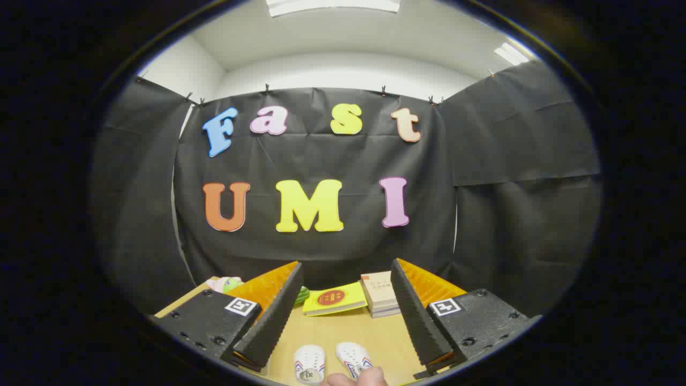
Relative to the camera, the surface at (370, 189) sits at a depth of 103.6 centimetres.
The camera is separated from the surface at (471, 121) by 90.9 centimetres.
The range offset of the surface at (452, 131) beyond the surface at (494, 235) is 35.9 centimetres.
